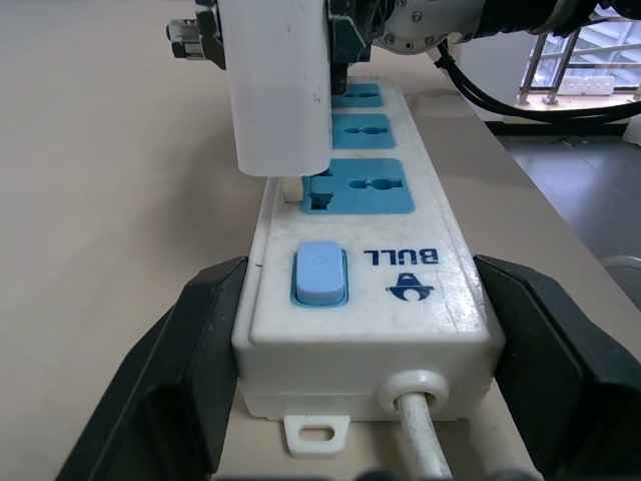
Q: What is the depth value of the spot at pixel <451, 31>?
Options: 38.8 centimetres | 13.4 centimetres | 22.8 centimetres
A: 22.8 centimetres
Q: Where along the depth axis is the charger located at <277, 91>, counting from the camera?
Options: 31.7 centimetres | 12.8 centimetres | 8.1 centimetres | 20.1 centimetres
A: 8.1 centimetres
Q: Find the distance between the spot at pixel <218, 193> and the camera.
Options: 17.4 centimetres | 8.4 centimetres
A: 17.4 centimetres
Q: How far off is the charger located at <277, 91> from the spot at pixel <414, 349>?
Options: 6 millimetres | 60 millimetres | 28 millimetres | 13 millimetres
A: 60 millimetres
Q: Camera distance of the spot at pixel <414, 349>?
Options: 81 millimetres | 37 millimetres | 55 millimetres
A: 81 millimetres
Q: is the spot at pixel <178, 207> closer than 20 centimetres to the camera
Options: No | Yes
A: Yes
